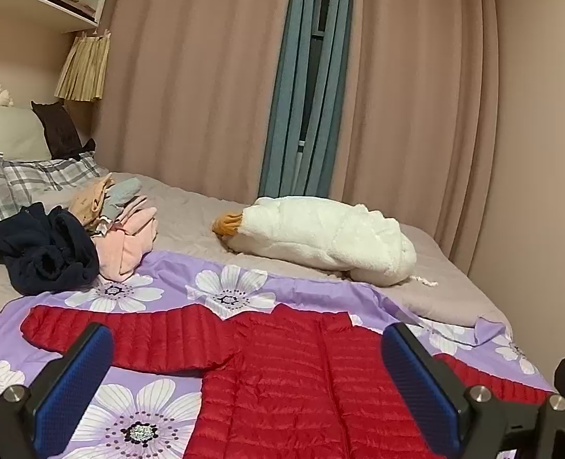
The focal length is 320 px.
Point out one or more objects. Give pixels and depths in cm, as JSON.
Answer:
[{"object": "dark navy garment", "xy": [47, 253], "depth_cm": 60.0}, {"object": "white fleece jacket", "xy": [323, 238], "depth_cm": 87.5}, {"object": "purple flowered sheet", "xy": [141, 430], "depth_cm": 35.2}]

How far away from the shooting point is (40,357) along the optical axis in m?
0.41

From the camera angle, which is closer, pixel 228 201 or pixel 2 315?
pixel 2 315

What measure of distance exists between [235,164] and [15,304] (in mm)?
1218

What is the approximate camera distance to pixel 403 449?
0.37 meters

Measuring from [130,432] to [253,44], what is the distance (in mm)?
1624

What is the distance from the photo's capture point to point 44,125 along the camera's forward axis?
3.711ft

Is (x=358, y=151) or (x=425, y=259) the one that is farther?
(x=358, y=151)

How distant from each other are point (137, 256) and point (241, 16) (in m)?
1.32

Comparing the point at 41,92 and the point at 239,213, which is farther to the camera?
the point at 41,92

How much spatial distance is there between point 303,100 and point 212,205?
0.66m

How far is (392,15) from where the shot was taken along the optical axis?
4.466ft

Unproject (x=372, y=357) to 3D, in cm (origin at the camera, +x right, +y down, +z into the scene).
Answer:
(18.7, 25.7, 59.9)

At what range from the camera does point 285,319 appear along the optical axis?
2.270 feet

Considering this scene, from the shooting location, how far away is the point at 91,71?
51.44 inches

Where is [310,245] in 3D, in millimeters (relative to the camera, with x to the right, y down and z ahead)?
(76, 43, 876)

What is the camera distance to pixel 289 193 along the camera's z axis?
1.60 meters

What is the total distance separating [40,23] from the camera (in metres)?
1.03
